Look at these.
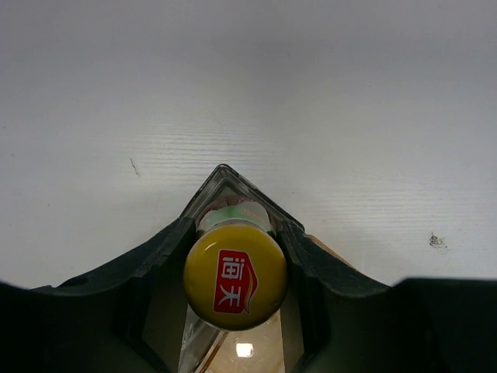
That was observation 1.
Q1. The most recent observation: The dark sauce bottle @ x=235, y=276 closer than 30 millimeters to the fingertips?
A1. No.

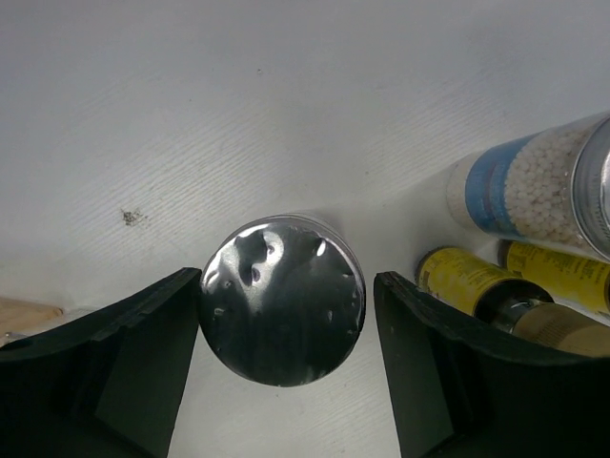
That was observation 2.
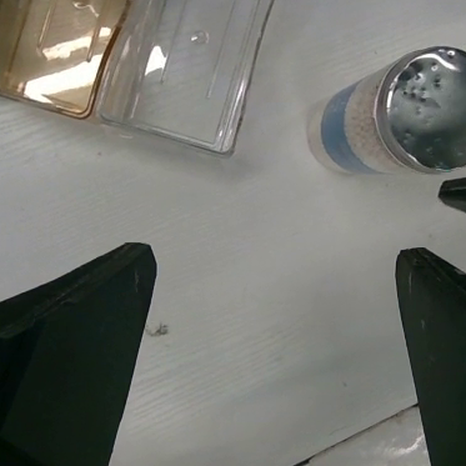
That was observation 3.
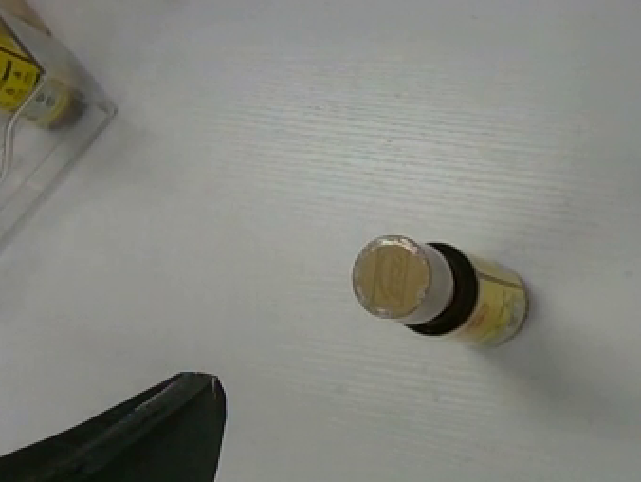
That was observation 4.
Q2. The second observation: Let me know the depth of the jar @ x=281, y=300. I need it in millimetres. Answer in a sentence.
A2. From where the picture was taken, the jar @ x=281, y=300 is about 119 millimeters away.

